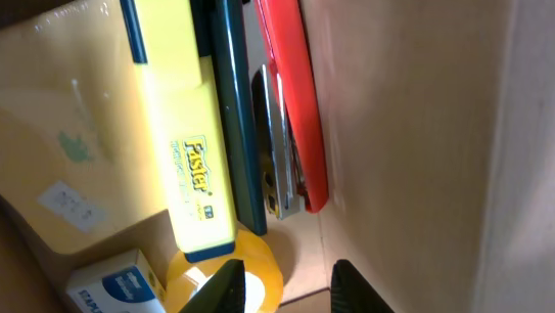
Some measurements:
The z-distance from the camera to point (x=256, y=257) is 0.16 m.
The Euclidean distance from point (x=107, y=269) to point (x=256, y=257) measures 0.06 m.
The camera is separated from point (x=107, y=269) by 0.14 m.
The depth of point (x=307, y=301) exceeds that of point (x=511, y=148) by 0.13 m.
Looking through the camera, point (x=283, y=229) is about 0.17 m away.
